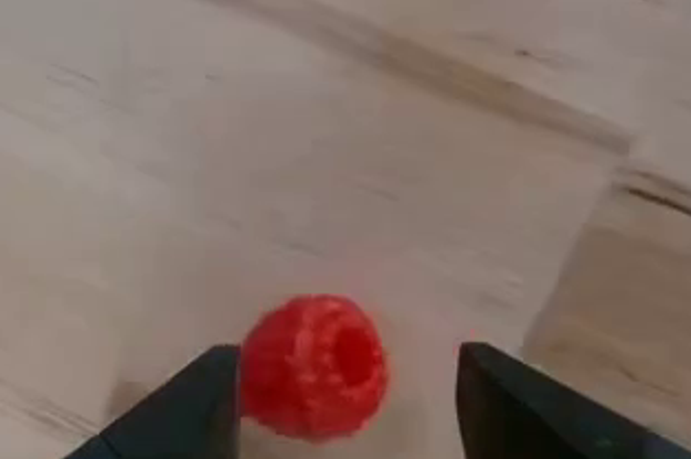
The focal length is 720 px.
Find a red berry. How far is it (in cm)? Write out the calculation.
Position in the image: (312, 349)
Edge pixels: (314, 296), (314, 440)
Size in the image = 440 − 296 = 144 px
Actual size ≈ 2.4 cm
Distance from the camera = focal length × actual size ÷ size in the image = 720 × 2.4 ÷ 144 = 12.0 cm
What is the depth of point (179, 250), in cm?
12.7
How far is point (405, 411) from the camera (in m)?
0.126
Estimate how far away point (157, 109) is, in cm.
12.1
